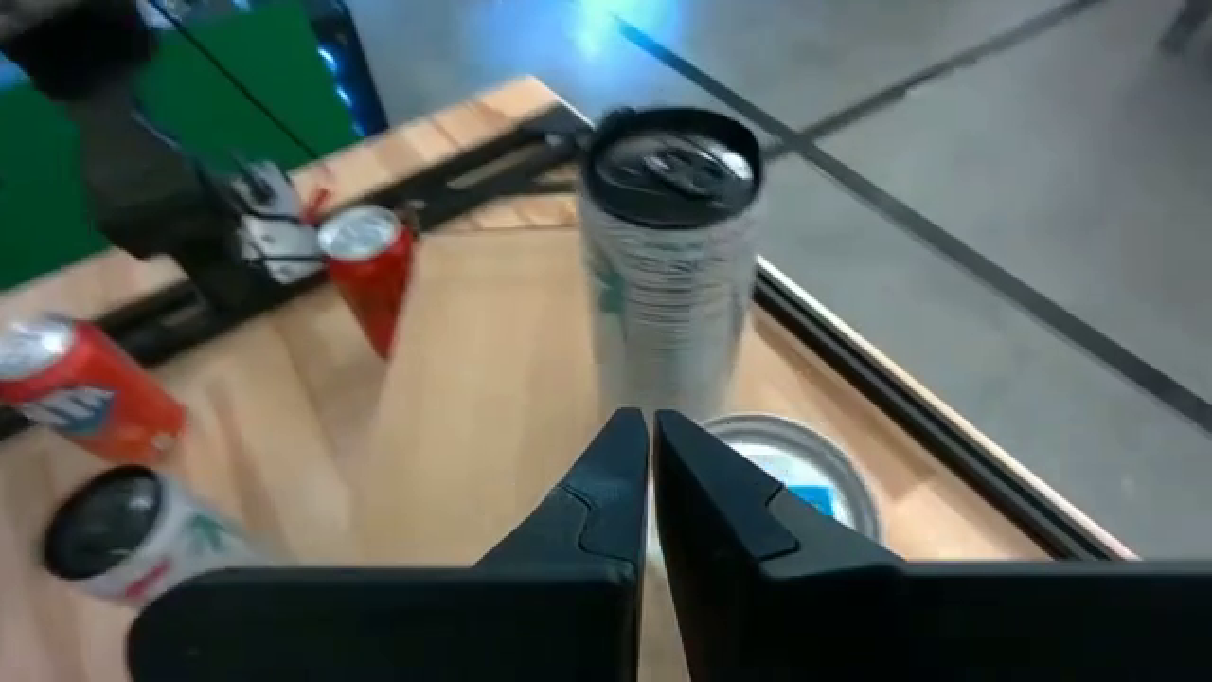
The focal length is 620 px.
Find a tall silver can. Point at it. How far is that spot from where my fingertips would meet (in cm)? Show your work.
Where the fingertips would meet: pixel (661, 439), depth: about 10.9 cm
Tall silver can: pixel (671, 167), depth: about 17.4 cm
Ahead = object depth - fingertip depth = 17.4 - 10.9 = 6.5 cm
Right of the fingertips: about 0.9 cm
Down from the fingertips: about -6.5 cm
Distance = sqrt(ahead^2 + right^2 + down^2) = sqrt(6.5^2 + 0.9^2 + (-6.5)^2) = 9.2 cm
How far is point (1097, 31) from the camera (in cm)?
223.8
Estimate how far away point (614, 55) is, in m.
2.334
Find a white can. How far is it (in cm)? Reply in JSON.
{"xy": [137, 538], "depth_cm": 27.2}
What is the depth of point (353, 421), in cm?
48.1
